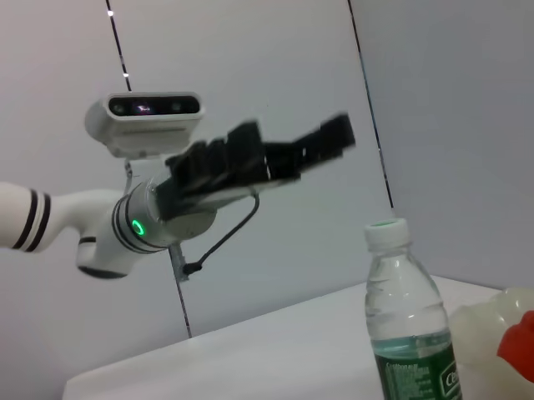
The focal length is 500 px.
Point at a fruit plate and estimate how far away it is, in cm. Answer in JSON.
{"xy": [479, 325], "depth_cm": 50.3}
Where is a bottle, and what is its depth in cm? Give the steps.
Pixel: (409, 331)
Edges: (367, 320), (442, 306)
Size in pixels = √((442 - 367)² + (320 - 306)²) = 76 px
Physical size ≈ 5.6 cm
Distance from the camera = focal length × physical size / size in pixels = 500 × 5.6 / 76 = 36.8 cm
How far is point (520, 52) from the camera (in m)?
0.601
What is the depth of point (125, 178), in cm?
80.2
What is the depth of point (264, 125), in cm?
85.9
